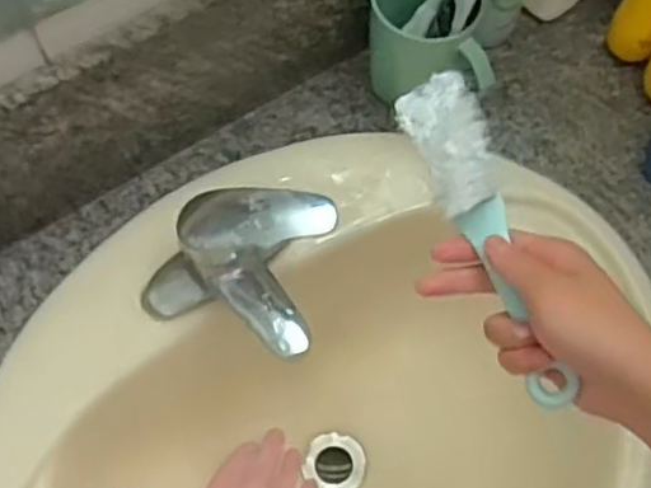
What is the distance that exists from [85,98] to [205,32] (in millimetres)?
95

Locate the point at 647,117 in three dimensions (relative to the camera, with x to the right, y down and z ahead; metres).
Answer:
(0.277, -0.107, 0.709)

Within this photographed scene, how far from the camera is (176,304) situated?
0.625 meters

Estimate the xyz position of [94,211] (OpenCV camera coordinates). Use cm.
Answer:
(-18.3, -2.4, 67.1)

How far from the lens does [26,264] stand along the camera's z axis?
654mm

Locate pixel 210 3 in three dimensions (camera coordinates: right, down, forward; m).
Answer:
(-0.077, -0.161, 0.575)

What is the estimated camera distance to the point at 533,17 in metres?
0.745

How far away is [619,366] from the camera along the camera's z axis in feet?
1.290

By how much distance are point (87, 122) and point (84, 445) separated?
23.2cm

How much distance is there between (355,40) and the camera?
0.704 m

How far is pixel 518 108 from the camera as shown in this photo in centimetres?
71.3

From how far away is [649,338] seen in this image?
1.296 ft

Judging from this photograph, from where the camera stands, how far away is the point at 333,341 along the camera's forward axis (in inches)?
30.25

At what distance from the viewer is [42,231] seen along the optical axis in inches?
26.11
